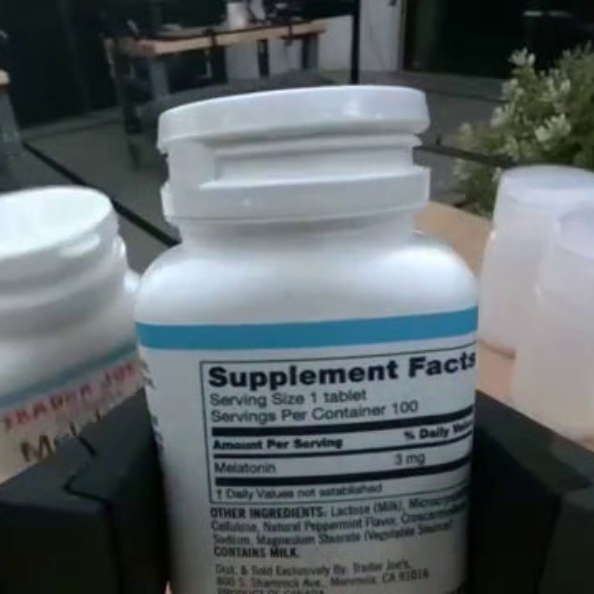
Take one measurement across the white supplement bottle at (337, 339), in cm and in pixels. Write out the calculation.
Actual span ≈ 4.5 cm
Edge pixels: (139, 339), (474, 339)
Apparent span = 474 − 139 = 335 px
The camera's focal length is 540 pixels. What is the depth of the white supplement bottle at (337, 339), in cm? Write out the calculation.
Distance = focal length × actual span ÷ apparent span = 540 × 4.5 ÷ 335 = 7.3 cm
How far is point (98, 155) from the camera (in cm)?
403.3
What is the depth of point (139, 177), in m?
3.600
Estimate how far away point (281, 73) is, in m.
4.456
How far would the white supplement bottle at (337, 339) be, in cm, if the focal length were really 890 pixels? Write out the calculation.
Distance = focal length × actual span ÷ apparent span = 890 × 4.5 ÷ 335 = 12.0 cm
